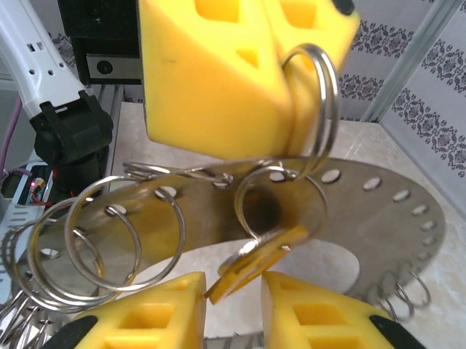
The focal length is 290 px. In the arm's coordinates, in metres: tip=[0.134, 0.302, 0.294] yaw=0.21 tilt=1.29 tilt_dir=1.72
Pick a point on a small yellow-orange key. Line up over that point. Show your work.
Small yellow-orange key: at (255, 265)
Going straight down, the gripper lands at: (235, 285)
Offset right in the picture ~ 0.004 m
Offset up in the picture ~ 0.002 m
Picture right, in the arm's axes = (cos(yaw), sin(yaw)) = (cos(0.21), sin(0.21)) = (0.978, 0.208)
Picture up, in the arm's axes = (-sin(yaw), cos(yaw)) = (-0.208, 0.978)
Move = offset right * picture right + offset up * picture up = 0.004 * (0.978, 0.208) + 0.002 * (-0.208, 0.978) = (0.003, 0.003) m
New position = tip + move = (0.134, 0.302) + (0.003, 0.003) = (0.137, 0.305) m
Distance to move = sqrt(0.003**2 + 0.003**2) = 0.004 m
Lined up before moving (within 0.02 m)? 0.004 < 0.02, so yes
